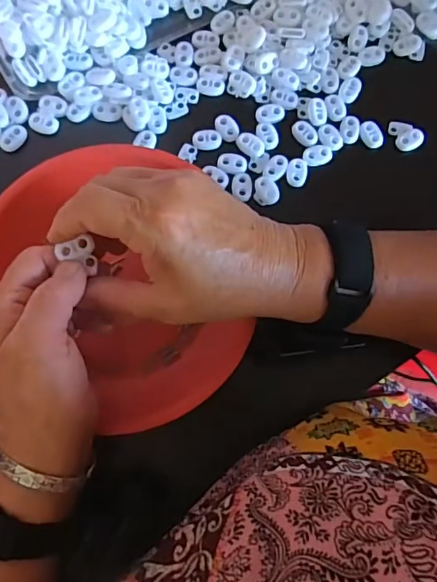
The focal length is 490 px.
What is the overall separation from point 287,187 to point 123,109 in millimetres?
142

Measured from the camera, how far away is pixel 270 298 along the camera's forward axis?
0.886ft

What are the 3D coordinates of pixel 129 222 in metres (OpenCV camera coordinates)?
(-0.043, -0.034, 0.240)

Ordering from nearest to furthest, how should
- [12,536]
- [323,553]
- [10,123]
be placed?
[323,553] < [12,536] < [10,123]

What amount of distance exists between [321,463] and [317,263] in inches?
4.19

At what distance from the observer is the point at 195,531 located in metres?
0.264

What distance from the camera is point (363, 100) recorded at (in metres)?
0.392

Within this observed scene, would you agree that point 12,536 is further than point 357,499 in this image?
Yes

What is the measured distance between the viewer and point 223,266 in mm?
253

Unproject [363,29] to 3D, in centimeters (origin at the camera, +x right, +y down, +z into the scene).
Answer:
(11.9, -21.5, 39.9)

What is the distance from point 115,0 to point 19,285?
0.823ft

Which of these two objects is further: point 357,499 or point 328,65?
point 328,65

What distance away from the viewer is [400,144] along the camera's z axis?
0.385 meters

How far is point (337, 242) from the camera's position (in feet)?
0.950

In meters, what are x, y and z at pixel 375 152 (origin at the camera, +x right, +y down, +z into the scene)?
(0.124, -0.110, 0.385)

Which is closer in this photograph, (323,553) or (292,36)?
(323,553)

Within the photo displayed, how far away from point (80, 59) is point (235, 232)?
224 millimetres

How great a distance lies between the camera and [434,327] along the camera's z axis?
11.44 inches

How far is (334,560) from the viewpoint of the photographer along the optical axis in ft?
0.692

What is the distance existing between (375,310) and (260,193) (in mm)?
134

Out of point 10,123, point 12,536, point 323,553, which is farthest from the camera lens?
point 10,123

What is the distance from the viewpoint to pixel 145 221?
239 millimetres

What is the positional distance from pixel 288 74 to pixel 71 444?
0.313 metres
